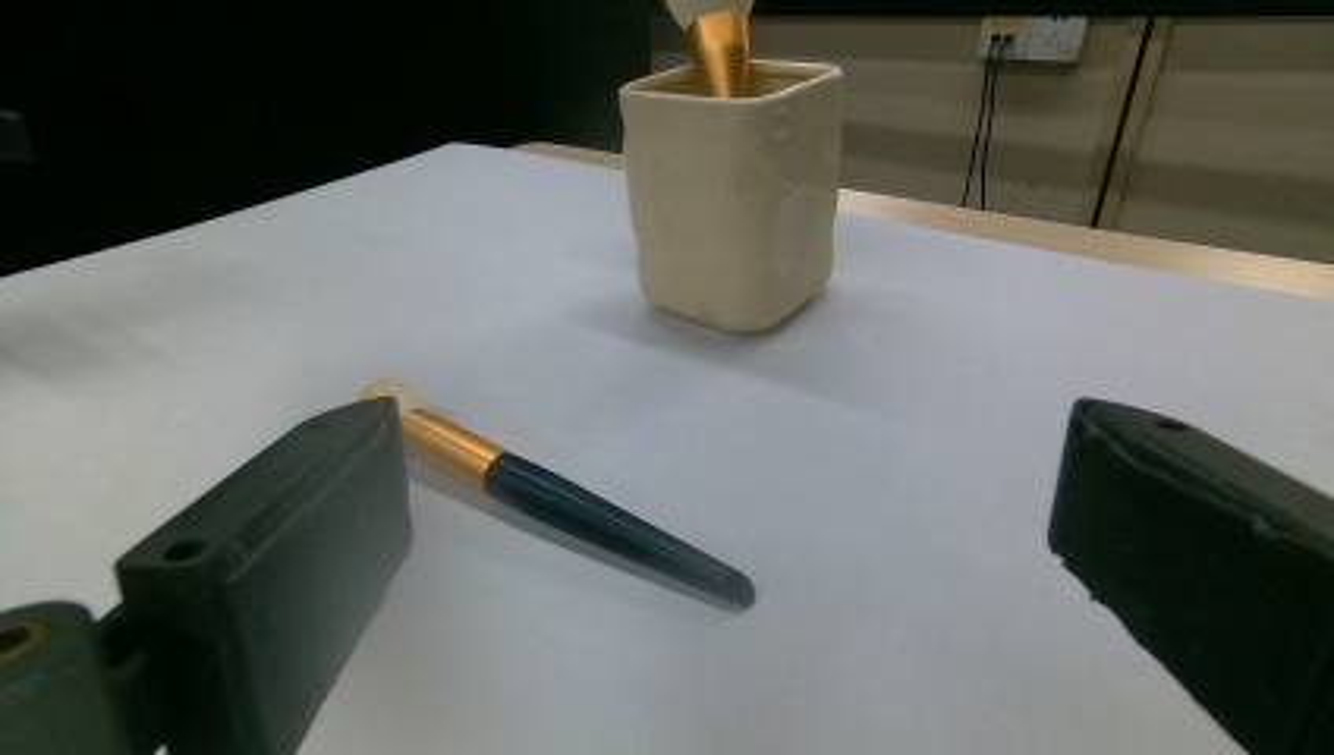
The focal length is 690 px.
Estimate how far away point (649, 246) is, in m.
0.326
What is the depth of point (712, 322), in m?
0.325
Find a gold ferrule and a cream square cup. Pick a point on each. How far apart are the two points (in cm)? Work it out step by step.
Gold ferrule: at (728, 83), depth ≈ 31.9 cm
Cream square cup: at (728, 158), depth ≈ 27.4 cm
Offset in the image plane ≈ 5.0 cm
Depth offset = 31.9 − 27.4 = 4.5 cm
Distance = √(offset in the image plane² + depth offset²) = √(5.0² + 4.5²) = 6.7 cm
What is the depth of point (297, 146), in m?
0.874
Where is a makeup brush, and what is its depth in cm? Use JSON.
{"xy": [526, 486], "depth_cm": 22.8}
